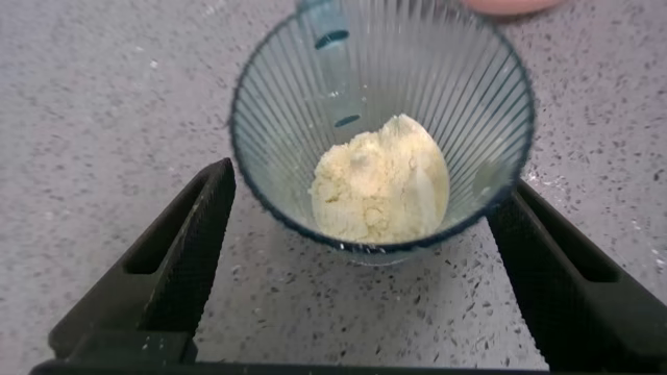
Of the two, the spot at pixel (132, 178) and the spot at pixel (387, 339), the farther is the spot at pixel (132, 178).
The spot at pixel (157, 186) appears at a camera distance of 21.6cm.
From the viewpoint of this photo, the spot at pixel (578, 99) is 19.7cm away.
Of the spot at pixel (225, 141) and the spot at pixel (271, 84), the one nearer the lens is the spot at pixel (271, 84).
